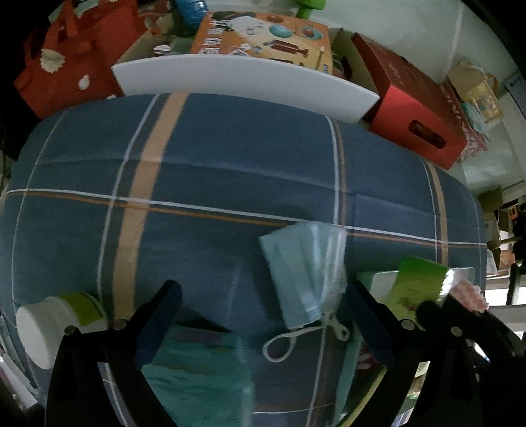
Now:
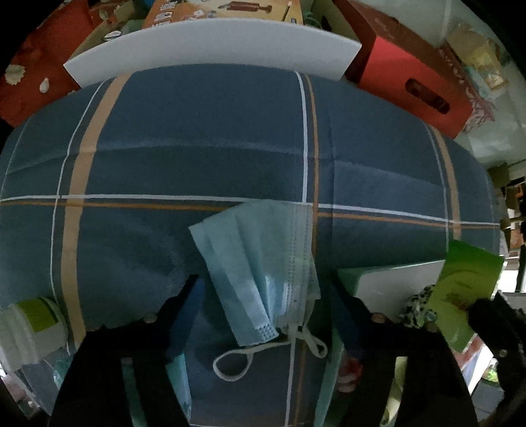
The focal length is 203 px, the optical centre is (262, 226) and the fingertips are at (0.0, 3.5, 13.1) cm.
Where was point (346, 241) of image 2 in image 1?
[364, 253]
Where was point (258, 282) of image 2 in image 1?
[310, 279]
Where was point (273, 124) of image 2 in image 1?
[313, 163]
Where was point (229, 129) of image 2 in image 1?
[280, 163]
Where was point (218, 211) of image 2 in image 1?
[280, 226]
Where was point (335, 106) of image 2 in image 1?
[357, 150]
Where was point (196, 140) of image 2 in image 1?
[252, 167]
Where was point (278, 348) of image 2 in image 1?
[314, 332]
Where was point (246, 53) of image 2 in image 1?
[287, 94]
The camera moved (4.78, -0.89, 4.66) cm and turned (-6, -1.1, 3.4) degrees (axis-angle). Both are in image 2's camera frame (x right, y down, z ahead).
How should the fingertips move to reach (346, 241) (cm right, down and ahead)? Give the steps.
In image 1: (364, 253)
Lens distortion: too large to triangulate
Depth ≈ 15.2 cm
Right of the camera ≈ 6.7 cm
Down from the camera ≈ 1.2 cm
Offset = (right, down, depth) - fingertips = (6.7, 1.2, 15.2) - (0.0, 3.5, 13.1) = (6.7, -2.3, 2.1) cm
Between the fingers? no
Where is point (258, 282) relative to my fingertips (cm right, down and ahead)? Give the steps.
In image 1: (310, 279)
Lens distortion: small
With the camera's turn undone = (310, 279) rotated by (6, 1.1, -3.4) degrees = (315, 254)
Disparity in x = 315 - 258 = 57 px
Pixels from centre = 315 - 262 = 53 px
Depth = (focal length * move right - pixels from centre * move ahead) / disparity = (203 * 4.78 - 53 * 4.66) / 57 = (970.34 - 246.98) / 57 = 723.36 / 57 = 12.7 cm
Right of the camera = (x - centre x) * depth / focal length = (258 - 262) * 12.7 / 203 = -0.3 cm
Down from the camera = (y - centre y) * depth / focal length = (282 - 226) * 12.7 / 203 = 3.5 cm
Offset = (right, down, depth) - fingertips = (-0.3, 3.5, 12.7) - (0.0, 3.5, 13.1) = (-0.3, 0.0, -0.4) cm
Between the fingers? yes
